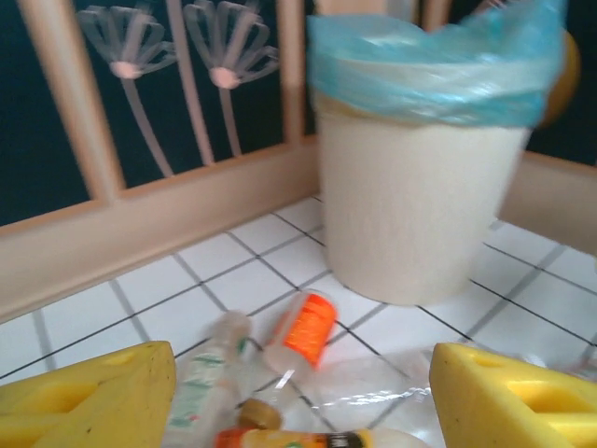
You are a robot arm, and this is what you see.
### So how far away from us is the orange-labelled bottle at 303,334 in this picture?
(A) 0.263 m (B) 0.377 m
B

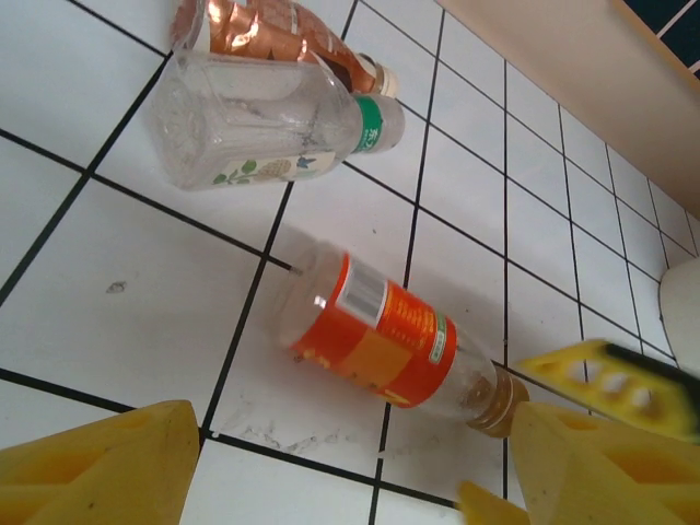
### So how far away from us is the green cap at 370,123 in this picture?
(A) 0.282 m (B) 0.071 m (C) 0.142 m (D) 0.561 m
A

